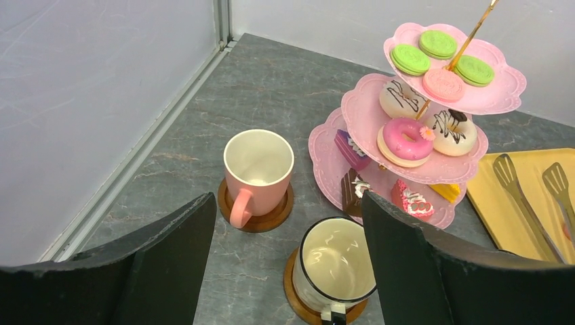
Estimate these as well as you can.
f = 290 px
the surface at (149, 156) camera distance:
45.4 centimeters
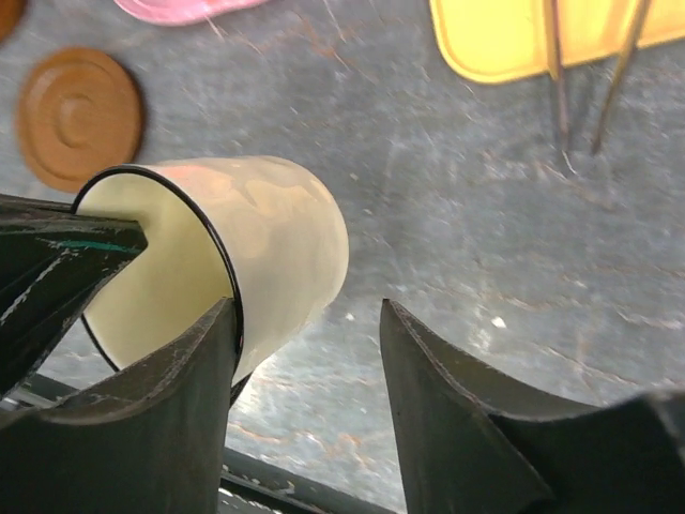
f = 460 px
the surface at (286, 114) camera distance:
32.2 centimeters
